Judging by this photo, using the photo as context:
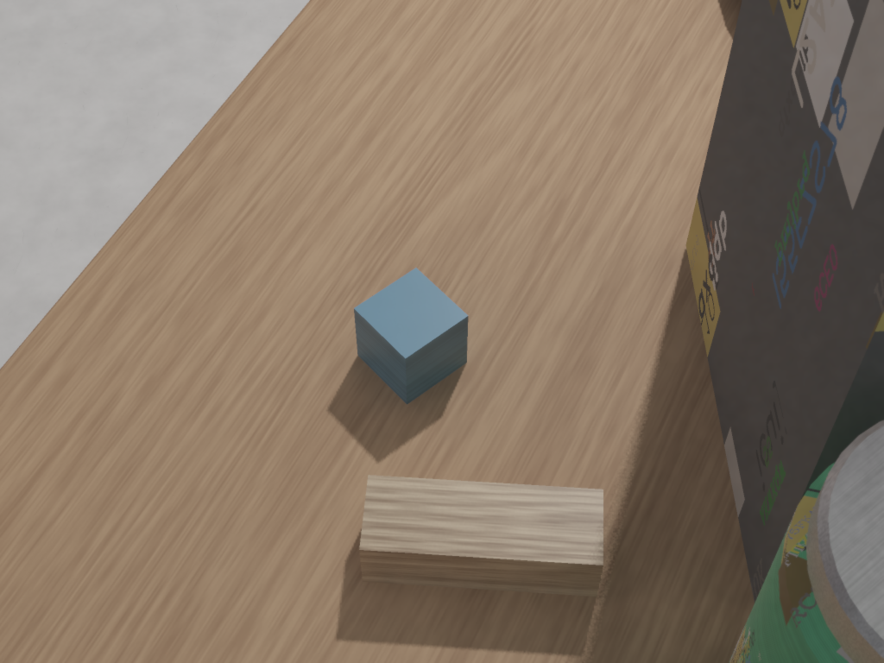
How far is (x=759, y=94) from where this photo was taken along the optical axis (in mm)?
415

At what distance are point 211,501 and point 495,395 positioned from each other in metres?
0.109

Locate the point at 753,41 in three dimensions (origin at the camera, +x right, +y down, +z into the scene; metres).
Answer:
(0.098, -0.091, 0.420)

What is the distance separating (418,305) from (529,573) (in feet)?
0.345

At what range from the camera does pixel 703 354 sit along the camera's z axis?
50.0 centimetres

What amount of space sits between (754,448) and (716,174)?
103 millimetres

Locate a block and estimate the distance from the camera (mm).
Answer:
(483,535), 429 mm

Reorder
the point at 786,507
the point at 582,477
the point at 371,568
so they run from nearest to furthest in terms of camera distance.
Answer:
1. the point at 786,507
2. the point at 371,568
3. the point at 582,477

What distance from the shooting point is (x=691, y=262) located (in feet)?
1.712

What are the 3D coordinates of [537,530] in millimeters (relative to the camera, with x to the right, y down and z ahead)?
(31, 64, 431)

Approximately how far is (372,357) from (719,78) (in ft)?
0.709

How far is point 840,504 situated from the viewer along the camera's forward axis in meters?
0.298

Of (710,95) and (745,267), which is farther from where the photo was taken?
(710,95)

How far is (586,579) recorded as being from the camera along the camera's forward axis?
43.2 centimetres

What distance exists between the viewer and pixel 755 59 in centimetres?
41.8

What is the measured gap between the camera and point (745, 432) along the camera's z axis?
44.4cm

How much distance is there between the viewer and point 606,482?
46.7 centimetres

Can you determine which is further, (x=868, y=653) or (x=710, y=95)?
(x=710, y=95)
